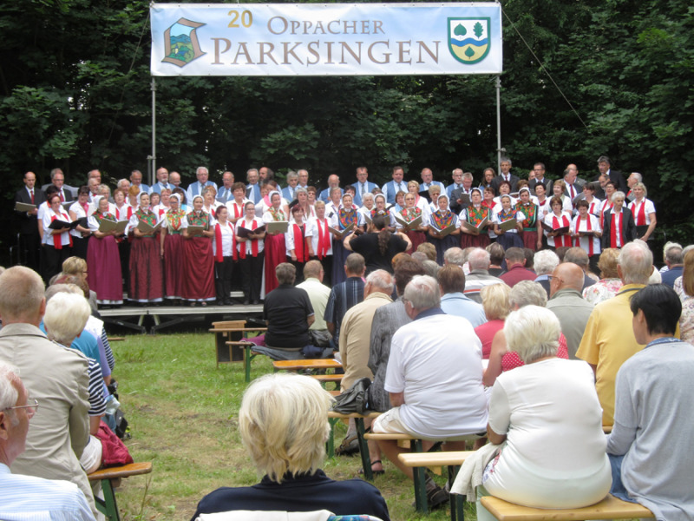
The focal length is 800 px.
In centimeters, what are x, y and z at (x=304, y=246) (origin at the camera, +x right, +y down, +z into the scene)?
(-77, -26, 1430)

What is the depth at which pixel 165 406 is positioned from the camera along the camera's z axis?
8227 mm

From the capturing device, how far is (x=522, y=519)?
3520mm

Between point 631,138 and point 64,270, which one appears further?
point 631,138

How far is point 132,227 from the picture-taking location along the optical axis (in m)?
14.0

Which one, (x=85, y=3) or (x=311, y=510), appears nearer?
(x=311, y=510)

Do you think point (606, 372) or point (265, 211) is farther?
point (265, 211)

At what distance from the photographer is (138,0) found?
62.3 ft

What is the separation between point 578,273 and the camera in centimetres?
588

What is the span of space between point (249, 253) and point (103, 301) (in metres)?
2.62

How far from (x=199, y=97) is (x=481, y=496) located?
17.9 m

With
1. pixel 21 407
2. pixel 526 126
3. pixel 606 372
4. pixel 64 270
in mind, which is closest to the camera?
pixel 21 407

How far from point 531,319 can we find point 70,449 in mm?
2259

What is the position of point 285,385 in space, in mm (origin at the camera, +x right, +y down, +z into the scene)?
(-192, 391, 2518)

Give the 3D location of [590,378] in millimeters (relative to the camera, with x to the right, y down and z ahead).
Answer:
(1129, 546, 3723)

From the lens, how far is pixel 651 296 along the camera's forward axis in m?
3.85

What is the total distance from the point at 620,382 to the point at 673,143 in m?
15.8

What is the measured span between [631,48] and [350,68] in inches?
375

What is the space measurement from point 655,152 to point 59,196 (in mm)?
13454

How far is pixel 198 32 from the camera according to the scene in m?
14.3

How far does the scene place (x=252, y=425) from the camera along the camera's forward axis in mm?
2498

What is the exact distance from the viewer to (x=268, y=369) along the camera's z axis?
1021cm

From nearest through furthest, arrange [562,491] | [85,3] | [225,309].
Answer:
[562,491] < [225,309] < [85,3]
